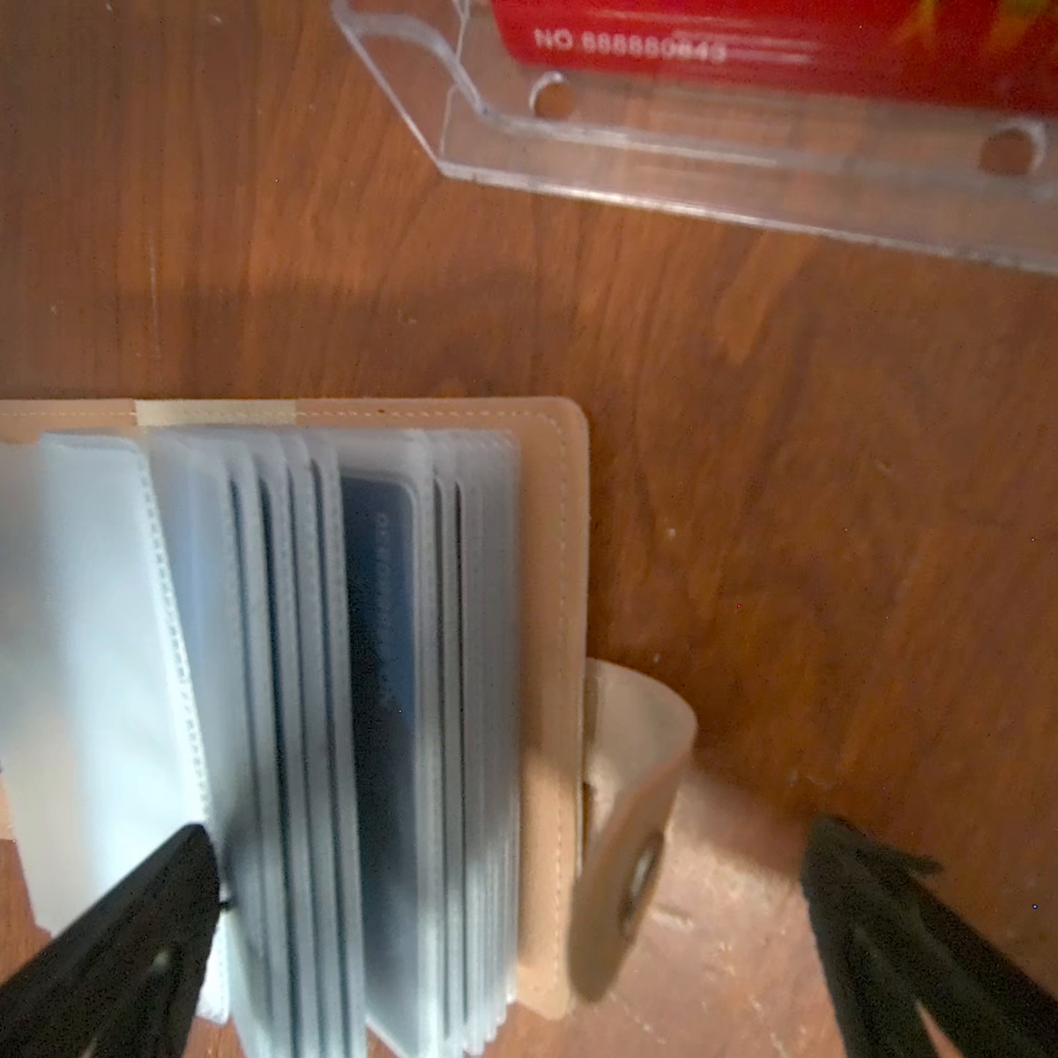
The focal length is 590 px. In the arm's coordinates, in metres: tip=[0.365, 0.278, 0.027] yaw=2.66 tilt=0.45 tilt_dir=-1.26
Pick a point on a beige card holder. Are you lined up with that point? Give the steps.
Beige card holder: pixel (587, 711)
Going straight down, the gripper lands at: (548, 798)
Offset right in the image ≈ 0.009 m
Offset up in the image ≈ 0.020 m
Image right, in the arm's axes = (cos(yaw), sin(yaw)) = (cos(2.66), sin(2.66)) = (-0.886, 0.463)
Image up, in the arm's axes = (-sin(yaw), cos(yaw)) = (-0.463, -0.886)
Move = offset right × image right + offset up × image up = 0.009 × (-0.886, 0.463) + 0.020 × (-0.463, -0.886) = (-0.017, -0.014) m
Goal = tip + move = (0.365, 0.278) + (-0.017, -0.014) = (0.348, 0.264) m
Distance to move = √((-0.017)² + (-0.014)²) = 0.022 m
Lined up (within 0.02 m)? 0.022 ≥ 0.02, so no
